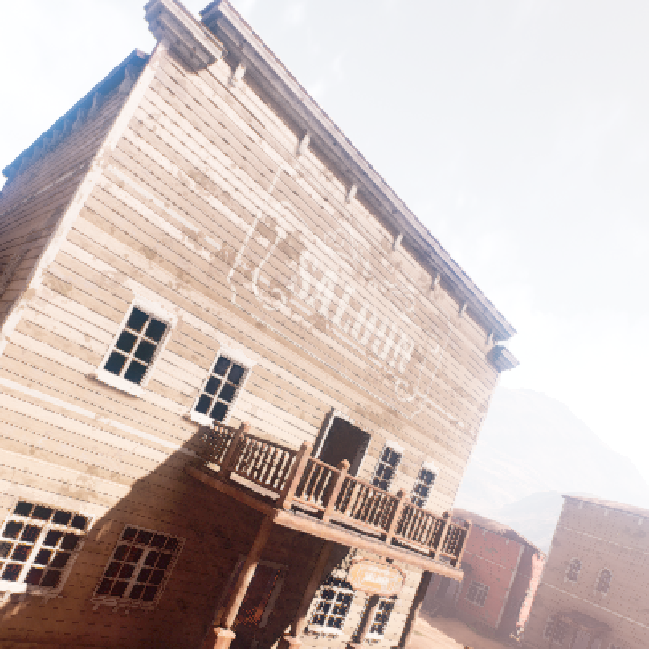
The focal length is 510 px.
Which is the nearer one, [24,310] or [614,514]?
[24,310]

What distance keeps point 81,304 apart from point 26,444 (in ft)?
8.24

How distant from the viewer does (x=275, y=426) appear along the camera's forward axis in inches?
463

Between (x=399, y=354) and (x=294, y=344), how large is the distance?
12.3ft

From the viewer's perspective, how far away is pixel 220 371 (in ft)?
79.8

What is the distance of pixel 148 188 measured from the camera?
385 inches

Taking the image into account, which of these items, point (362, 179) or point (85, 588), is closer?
point (85, 588)

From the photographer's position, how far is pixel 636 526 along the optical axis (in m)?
30.4

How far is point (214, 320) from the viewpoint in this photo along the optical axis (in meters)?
10.7

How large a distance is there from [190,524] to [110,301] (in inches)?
190

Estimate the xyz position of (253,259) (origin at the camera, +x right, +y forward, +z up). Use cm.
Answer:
(-152, 1126, 133)

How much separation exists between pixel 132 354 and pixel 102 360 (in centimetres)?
59

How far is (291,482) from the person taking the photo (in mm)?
8136

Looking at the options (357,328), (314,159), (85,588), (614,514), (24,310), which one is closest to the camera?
(24,310)

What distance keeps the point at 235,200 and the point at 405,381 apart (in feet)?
23.1

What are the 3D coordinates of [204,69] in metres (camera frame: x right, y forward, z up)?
(-2.26, 10.48, 4.74)

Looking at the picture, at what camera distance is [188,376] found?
10.3 m

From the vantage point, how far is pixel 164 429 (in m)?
10.0

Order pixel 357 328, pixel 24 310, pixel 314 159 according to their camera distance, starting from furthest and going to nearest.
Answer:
pixel 357 328 → pixel 314 159 → pixel 24 310

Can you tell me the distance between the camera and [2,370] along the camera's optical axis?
8.24m

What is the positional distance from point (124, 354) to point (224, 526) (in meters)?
4.38

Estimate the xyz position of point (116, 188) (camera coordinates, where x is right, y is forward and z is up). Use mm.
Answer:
(-3621, 9391, 2306)
